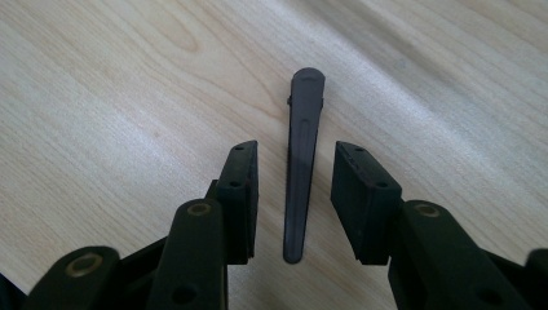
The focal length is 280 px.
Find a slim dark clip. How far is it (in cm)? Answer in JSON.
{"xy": [305, 100], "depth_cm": 10.9}
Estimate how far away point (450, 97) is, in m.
0.115
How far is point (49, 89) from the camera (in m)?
0.127
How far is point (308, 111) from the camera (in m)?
0.110
